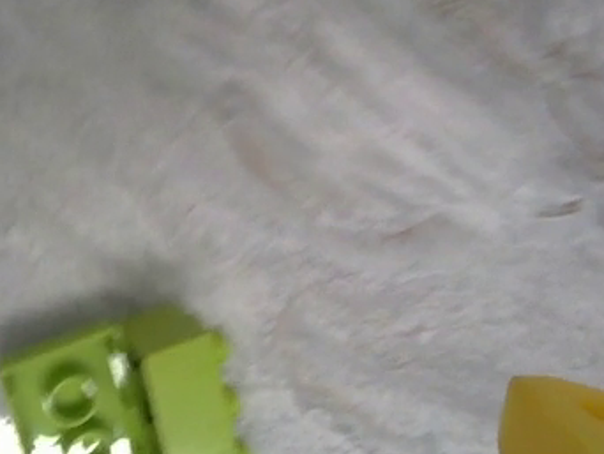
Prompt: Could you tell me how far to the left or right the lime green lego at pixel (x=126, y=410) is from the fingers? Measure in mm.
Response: Approximately 31 mm left.

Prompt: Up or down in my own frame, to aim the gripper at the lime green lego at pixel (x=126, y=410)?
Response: Go down.

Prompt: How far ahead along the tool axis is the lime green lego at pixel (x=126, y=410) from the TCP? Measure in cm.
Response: 6.8 cm or so.

